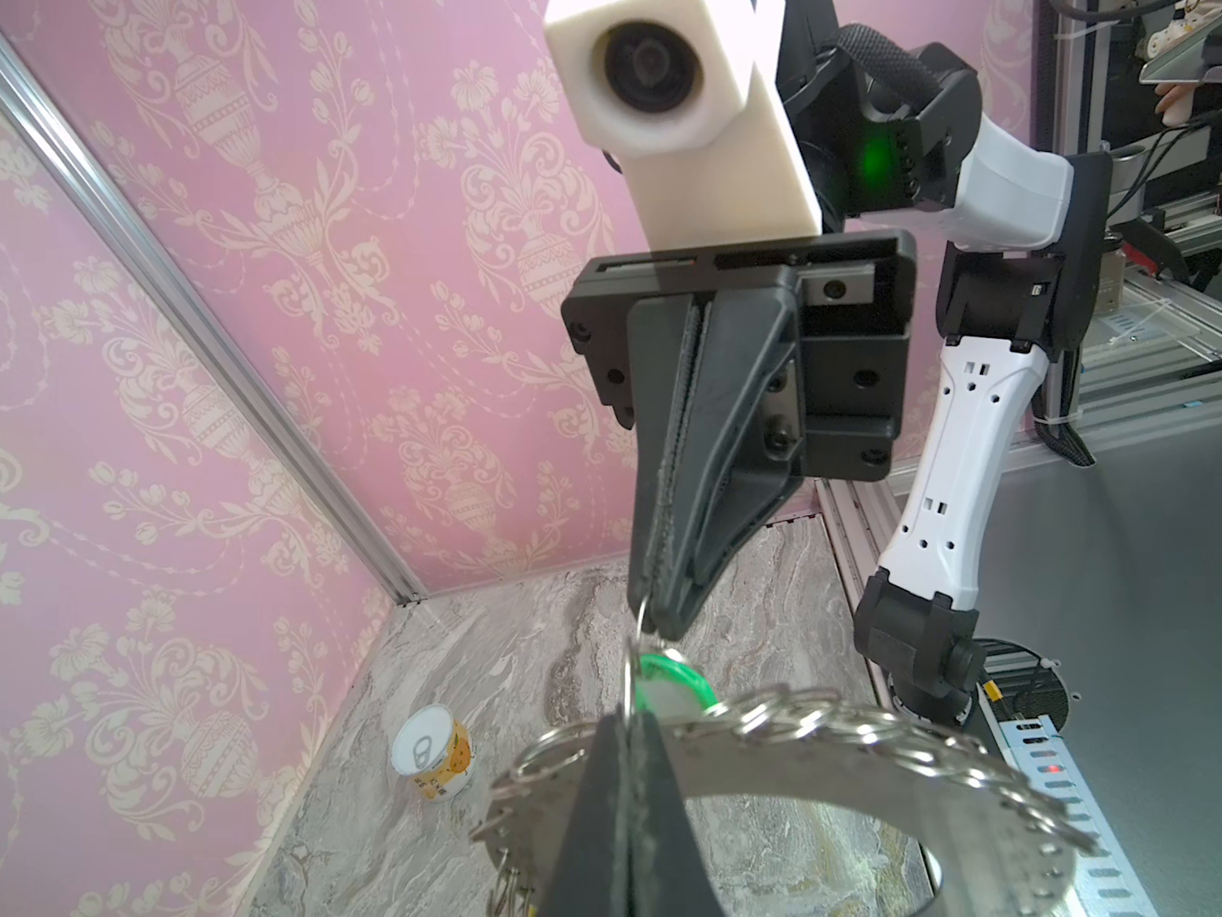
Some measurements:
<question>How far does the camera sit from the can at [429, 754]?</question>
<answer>58.3 centimeters</answer>
